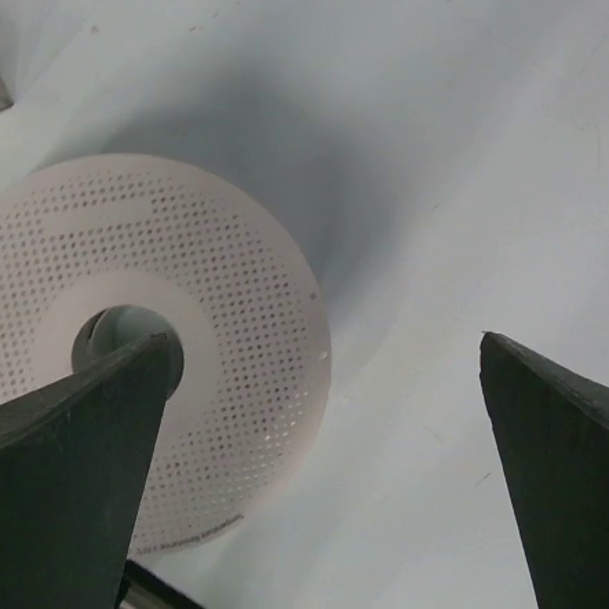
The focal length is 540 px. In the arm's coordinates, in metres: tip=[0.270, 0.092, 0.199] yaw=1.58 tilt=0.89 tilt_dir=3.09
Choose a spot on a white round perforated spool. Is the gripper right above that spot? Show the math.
White round perforated spool: pixel (197, 265)
Where the gripper would land: (308, 315)
Error right in the image ≈ -0.053 m
Error up in the image ≈ 0.024 m
Image right, in the arm's axes = (cos(yaw), sin(yaw)) = (cos(1.58), sin(1.58)) = (-0.009, 1.000)
Image up, in the arm's axes = (-sin(yaw), cos(yaw)) = (-1.000, -0.009)
Move = error right * image right + error up * image up = -0.053 * (-0.009, 1.000) + 0.024 * (-1.000, -0.009) = (-0.024, -0.053) m
New position = tip + move = (0.270, 0.092) + (-0.024, -0.053) = (0.246, 0.039) m
Distance to move = sqrt((-0.024)^2 + (-0.053)^2) = 0.058 m
Lined up (within 0.02 m)? 0.058 >= 0.02, so no
